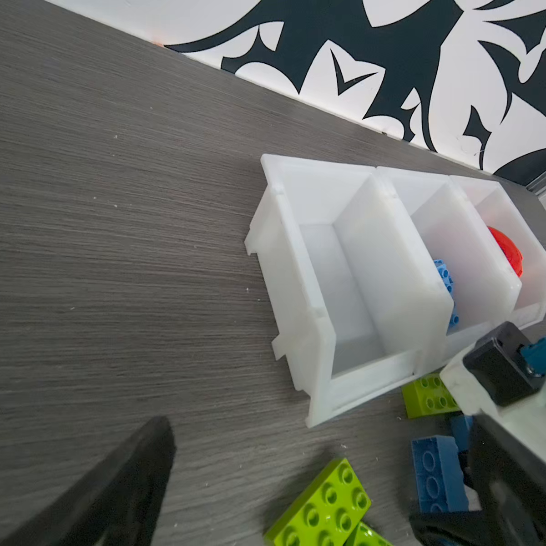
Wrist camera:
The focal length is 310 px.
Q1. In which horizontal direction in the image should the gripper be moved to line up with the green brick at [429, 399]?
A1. right

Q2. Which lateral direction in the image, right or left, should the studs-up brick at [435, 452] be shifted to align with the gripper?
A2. left

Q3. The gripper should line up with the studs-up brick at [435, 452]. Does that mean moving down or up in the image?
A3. down

